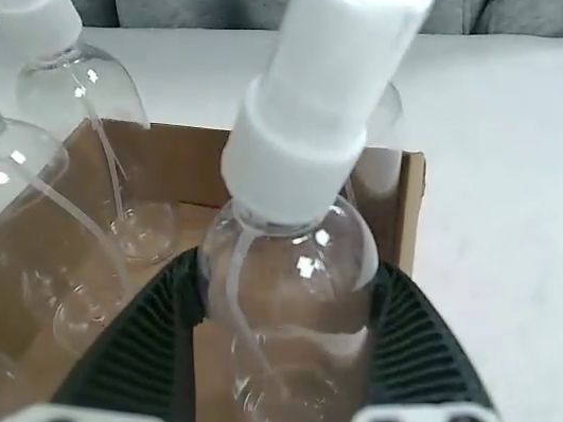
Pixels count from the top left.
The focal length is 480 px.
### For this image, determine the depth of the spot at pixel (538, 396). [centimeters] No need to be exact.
Approximately 18 cm.

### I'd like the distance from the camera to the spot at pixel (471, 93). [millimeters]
Its depth is about 322 mm.

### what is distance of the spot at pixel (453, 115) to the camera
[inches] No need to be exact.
It's roughly 12 in from the lens.

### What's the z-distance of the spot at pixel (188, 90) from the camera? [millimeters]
348 mm.

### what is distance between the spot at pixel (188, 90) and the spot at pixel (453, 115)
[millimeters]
Estimated: 184 mm.

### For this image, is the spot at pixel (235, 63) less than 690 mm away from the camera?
yes

